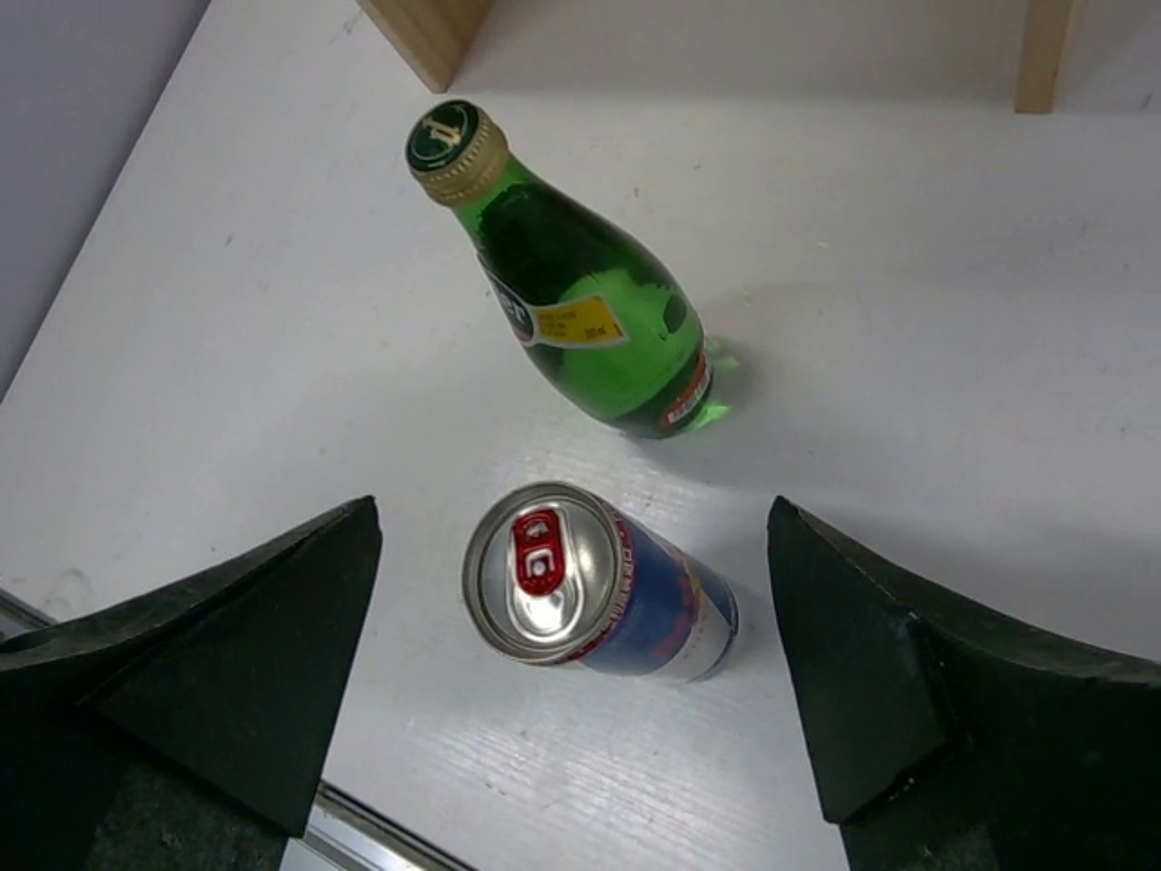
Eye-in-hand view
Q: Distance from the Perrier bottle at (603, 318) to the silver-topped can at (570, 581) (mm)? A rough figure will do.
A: 103 mm.
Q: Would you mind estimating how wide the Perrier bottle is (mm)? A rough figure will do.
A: 48 mm.
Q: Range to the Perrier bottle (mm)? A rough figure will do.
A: 257 mm.
